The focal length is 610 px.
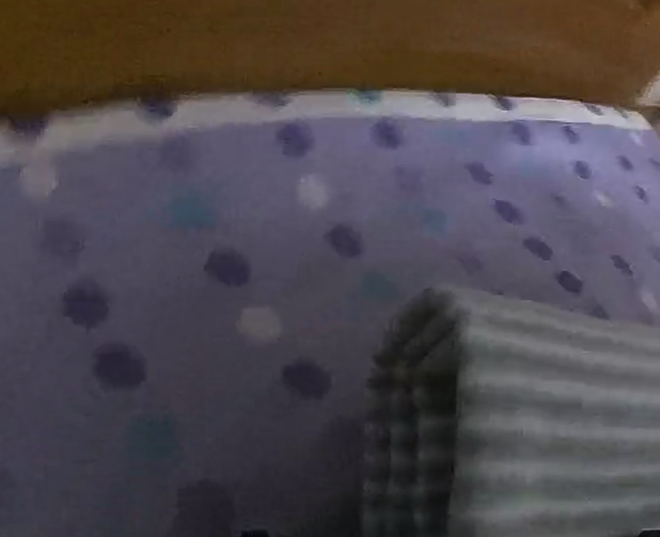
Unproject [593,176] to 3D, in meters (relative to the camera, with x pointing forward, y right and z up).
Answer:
(0.271, 0.124, 0.048)

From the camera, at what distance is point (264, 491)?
121mm

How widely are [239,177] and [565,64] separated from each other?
216 millimetres

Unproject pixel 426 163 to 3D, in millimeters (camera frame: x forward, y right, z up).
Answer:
(213, 33, 38)

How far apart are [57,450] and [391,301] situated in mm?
96

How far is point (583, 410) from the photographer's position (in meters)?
0.10

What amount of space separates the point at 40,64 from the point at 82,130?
0.03m

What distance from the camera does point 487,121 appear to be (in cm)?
25.2

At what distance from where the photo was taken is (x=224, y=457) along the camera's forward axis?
0.399ft

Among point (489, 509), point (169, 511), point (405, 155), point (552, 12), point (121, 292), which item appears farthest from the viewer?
point (552, 12)

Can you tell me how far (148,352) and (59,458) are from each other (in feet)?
0.10

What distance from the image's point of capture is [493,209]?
0.21 metres

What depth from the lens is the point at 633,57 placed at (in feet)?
1.07

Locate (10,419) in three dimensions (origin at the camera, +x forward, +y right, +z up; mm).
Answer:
(108, -66, -26)

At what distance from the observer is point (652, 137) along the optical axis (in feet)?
1.14

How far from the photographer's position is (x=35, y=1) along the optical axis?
0.14 meters

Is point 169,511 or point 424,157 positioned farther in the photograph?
point 424,157

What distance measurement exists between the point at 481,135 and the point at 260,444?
168 mm

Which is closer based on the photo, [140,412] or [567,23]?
[140,412]

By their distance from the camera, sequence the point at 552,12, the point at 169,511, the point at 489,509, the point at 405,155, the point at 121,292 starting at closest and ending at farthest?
the point at 489,509
the point at 169,511
the point at 121,292
the point at 405,155
the point at 552,12

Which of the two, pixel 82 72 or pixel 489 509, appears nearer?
pixel 489 509

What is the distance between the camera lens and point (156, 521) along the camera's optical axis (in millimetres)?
108

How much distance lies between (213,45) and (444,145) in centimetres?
9.4
